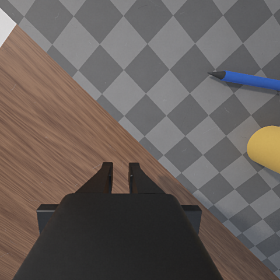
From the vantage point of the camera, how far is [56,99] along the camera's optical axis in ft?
0.520

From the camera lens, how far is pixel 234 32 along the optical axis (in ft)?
0.518

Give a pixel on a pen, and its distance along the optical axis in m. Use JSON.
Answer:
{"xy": [262, 82], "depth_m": 0.165}

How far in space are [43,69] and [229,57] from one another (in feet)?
0.629

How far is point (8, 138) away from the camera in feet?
0.538

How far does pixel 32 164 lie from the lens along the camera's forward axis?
0.176m

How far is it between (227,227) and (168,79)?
0.216 meters

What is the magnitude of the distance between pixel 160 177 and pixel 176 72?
0.123 m

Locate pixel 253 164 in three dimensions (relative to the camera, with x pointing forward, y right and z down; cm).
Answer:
(20.1, 13.6, 3.0)

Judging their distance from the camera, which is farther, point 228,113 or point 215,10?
point 228,113

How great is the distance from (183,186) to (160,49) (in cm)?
16.3

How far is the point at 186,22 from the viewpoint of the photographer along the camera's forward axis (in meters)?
0.151

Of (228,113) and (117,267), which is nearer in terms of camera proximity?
(117,267)

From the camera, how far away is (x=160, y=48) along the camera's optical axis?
0.506 feet

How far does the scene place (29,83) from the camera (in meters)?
0.151

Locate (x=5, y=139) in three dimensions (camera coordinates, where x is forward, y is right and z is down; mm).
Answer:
(164, -160, 0)

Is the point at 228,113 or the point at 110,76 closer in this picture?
the point at 110,76

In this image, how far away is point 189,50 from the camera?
0.158m
